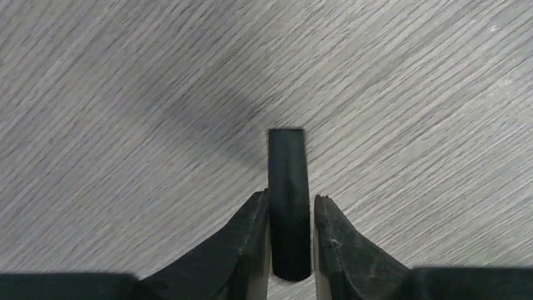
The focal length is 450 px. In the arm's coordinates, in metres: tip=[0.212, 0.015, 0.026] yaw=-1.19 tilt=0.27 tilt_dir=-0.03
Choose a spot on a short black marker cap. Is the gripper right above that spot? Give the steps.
Short black marker cap: at (288, 169)
Going straight down, the gripper lands at: (290, 201)
Offset right in the picture ≈ -0.002 m
Offset up in the picture ≈ 0.025 m
Picture right, in the arm's axes = (cos(yaw), sin(yaw)) = (cos(-1.19), sin(-1.19)) = (0.372, -0.928)
Picture up, in the arm's axes = (-sin(yaw), cos(yaw)) = (0.928, 0.372)
Move = offset right * picture right + offset up * picture up = -0.002 * (0.372, -0.928) + 0.025 * (0.928, 0.372) = (0.022, 0.011) m
Target = tip + move = (0.212, 0.015) + (0.022, 0.011) = (0.234, 0.026) m
Length of the move = sqrt(0.022^2 + 0.011^2) = 0.025 m
Lined up (within 0.02 m)? 0.025 >= 0.02, so no
